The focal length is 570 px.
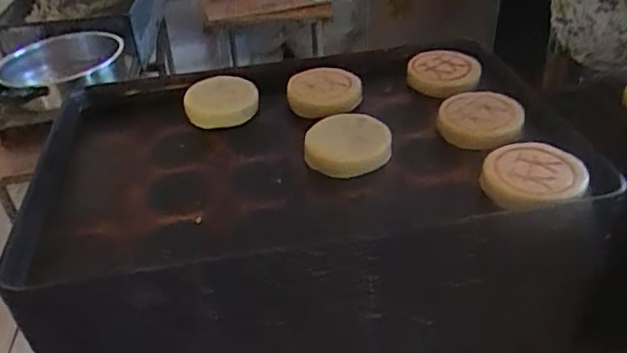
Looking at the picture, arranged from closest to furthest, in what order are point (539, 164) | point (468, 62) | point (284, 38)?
point (539, 164)
point (468, 62)
point (284, 38)

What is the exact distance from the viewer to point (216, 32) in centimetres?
249.8

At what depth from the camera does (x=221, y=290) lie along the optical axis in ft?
1.75

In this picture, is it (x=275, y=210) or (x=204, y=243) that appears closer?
(x=204, y=243)

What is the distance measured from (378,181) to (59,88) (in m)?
1.06

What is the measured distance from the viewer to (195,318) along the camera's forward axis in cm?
55.0

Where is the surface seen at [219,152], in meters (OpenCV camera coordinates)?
(-0.117, -0.030, 0.718)

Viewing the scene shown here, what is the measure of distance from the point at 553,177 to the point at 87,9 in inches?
64.67

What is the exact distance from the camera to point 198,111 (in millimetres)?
750

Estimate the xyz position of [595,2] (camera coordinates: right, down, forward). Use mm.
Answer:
(529, -326, 1074)

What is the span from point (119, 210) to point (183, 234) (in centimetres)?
10.8

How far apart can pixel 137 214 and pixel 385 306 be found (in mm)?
277

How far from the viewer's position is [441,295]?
579mm

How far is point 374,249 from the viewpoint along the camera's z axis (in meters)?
0.53

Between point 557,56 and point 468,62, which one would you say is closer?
point 468,62

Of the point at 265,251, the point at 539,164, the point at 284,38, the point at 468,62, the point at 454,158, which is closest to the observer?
the point at 265,251

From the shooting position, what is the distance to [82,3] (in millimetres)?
1820

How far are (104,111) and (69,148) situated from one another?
0.08m

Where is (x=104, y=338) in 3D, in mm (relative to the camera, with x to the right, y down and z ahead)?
(-199, 155, 547)

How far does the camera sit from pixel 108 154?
0.73 meters

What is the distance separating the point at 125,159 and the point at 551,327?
1.763 ft

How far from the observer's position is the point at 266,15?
2198mm

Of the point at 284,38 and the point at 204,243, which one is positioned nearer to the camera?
the point at 204,243
